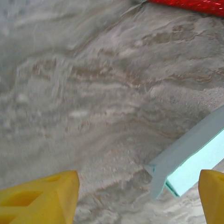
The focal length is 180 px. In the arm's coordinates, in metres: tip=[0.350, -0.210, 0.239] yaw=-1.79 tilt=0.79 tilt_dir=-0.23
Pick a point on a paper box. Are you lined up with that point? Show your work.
Paper box: at (217, 151)
Going straight down, the gripper lands at: (136, 179)
Gap right in the image ≈ 0.094 m
Gap up in the image ≈ 0.030 m
Image right, in the arm's axes = (cos(yaw), sin(yaw)) = (cos(-1.79), sin(-1.79)) = (-0.217, -0.976)
Image up, in the arm's axes = (-sin(yaw), cos(yaw)) = (0.976, -0.217)
Move = gap right * image right + gap up * image up = 0.094 * (-0.217, -0.976) + 0.030 * (0.976, -0.217) = (0.009, -0.098) m
Goal = tip + move = (0.350, -0.210) + (0.009, -0.098) = (0.359, -0.308) m
Length of the move = sqrt(0.009^2 + (-0.098)^2) = 0.098 m
Lined up (within 0.02 m)? 0.098 >= 0.02, so no
